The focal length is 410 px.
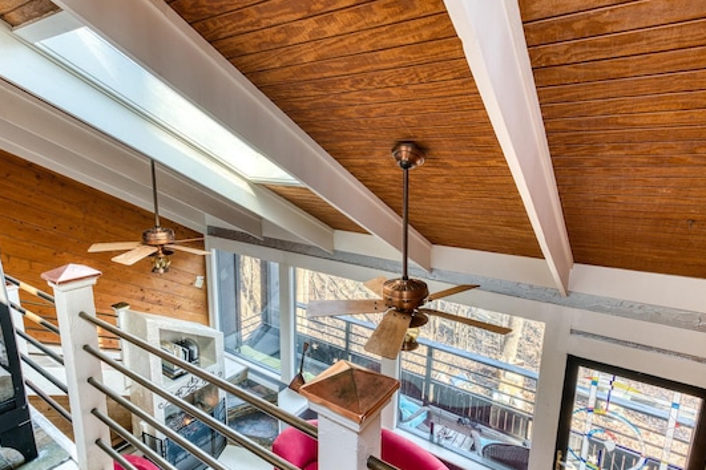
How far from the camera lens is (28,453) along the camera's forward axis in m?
1.72

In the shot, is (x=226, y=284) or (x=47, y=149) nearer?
(x=47, y=149)

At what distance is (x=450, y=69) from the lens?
1.59 metres

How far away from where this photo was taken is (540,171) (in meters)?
2.03

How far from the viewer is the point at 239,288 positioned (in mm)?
6413

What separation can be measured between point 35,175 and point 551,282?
5.59 m

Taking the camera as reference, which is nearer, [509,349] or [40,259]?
[509,349]

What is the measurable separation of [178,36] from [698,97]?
6.56ft

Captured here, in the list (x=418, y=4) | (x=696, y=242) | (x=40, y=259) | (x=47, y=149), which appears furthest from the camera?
(x=40, y=259)

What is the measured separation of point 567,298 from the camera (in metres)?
3.38

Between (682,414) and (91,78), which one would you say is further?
(682,414)

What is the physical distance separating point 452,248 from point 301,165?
1942 millimetres

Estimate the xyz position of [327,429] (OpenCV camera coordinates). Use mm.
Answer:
(-60, 452, 939)

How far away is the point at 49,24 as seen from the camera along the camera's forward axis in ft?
6.65

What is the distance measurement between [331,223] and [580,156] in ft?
9.40

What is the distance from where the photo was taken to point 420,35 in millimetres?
1447

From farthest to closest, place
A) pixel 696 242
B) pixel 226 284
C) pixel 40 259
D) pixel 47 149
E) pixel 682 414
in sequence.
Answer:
pixel 226 284 > pixel 40 259 > pixel 47 149 > pixel 682 414 > pixel 696 242

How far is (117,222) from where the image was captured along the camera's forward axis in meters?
5.44

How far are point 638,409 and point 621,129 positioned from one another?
265 centimetres

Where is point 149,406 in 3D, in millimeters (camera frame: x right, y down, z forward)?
(-2203, 1862, 4279)

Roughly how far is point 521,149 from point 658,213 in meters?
1.14

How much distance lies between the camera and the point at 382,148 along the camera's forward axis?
7.63 ft

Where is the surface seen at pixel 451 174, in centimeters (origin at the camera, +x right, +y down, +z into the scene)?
(57, -35, 246)
